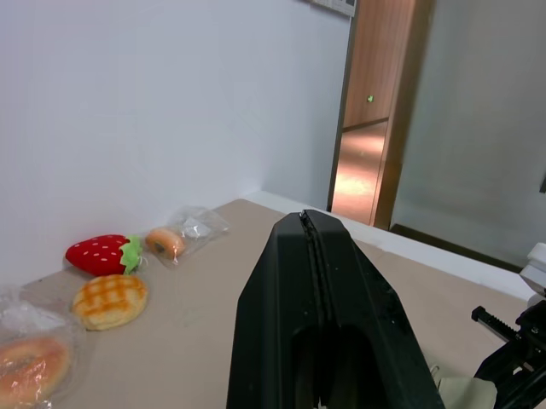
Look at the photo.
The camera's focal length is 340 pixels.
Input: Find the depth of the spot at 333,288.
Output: The depth of the spot at 333,288 is 6.4 cm.
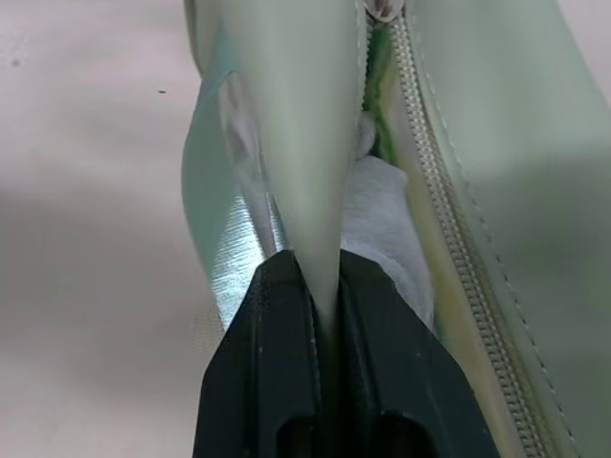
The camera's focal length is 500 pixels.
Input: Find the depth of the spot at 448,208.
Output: The depth of the spot at 448,208 is 10.7 cm.
